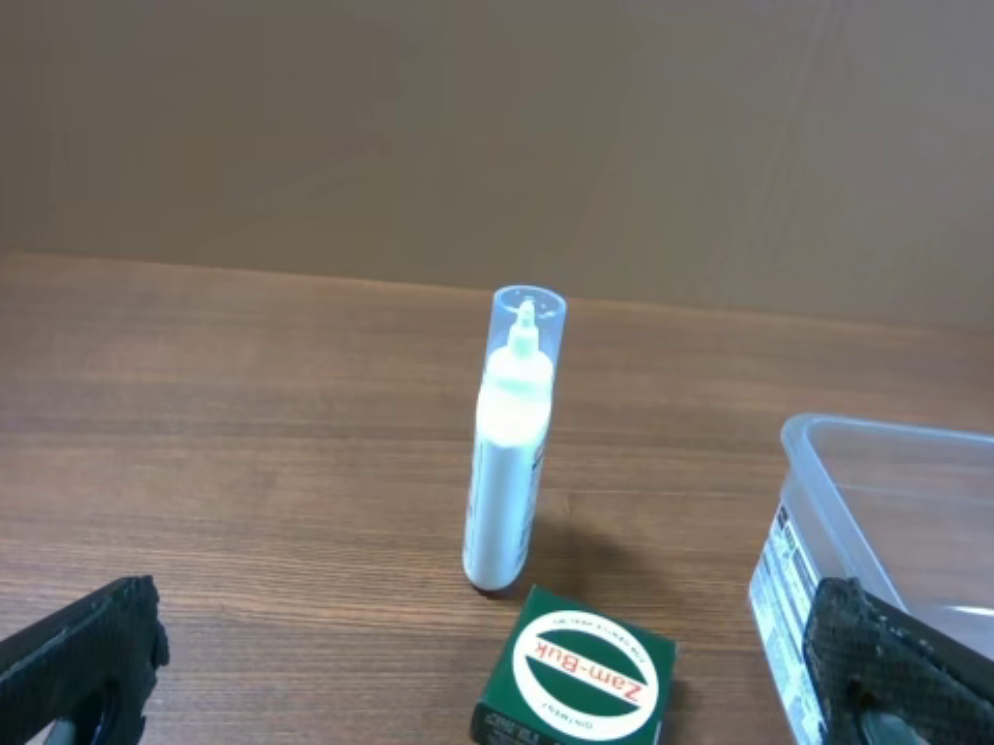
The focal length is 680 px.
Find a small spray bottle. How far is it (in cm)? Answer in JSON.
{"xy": [524, 332], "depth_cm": 27.1}
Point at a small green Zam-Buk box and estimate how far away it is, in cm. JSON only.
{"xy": [576, 692], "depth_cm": 25.0}
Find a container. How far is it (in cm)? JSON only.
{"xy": [986, 526], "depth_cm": 31.1}
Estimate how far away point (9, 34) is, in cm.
51.7
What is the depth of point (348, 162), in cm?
57.3
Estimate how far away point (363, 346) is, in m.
0.514
